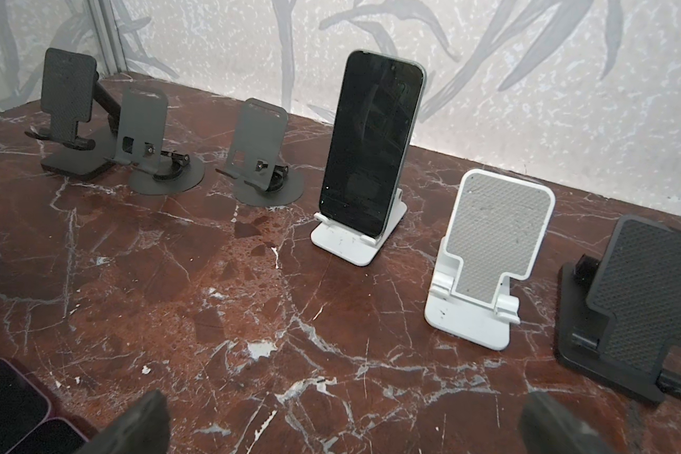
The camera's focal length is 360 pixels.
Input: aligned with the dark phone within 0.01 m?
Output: no
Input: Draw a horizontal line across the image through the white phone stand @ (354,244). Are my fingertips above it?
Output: no
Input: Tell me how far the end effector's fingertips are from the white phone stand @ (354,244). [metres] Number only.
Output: 0.253
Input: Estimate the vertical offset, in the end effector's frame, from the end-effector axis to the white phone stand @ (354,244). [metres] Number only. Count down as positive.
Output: 0.100
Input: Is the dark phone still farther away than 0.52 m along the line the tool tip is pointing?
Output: no
